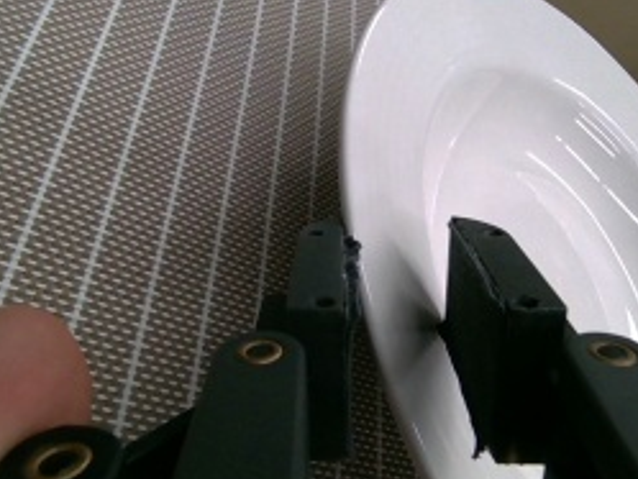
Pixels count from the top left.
Q1. which one is more distant the spot at (x=388, y=449) or the spot at (x=477, y=347)
Format: JSON
A1. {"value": "spot at (x=388, y=449)"}

Q2. Give the depth of the spot at (x=85, y=62) relative to the camera. Give it in centimeters. Format: JSON
A2. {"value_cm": 13.1}

Q3. The spot at (x=388, y=449) is how far from the spot at (x=131, y=137)? Give it in centimeters. Format: JSON
A3. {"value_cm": 9.8}

Q4. The spot at (x=385, y=226) nearer to the lens than the spot at (x=131, y=137)? Format: JSON
A4. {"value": true}

Q5. Please verify whether the lens is less than 4cm from the spot at (x=495, y=239). Format: JSON
A5. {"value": false}

Q6. I want to know how far the spot at (x=475, y=303) is from the camera. Give it in centimeters. Format: JSON
A6. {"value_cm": 8.2}

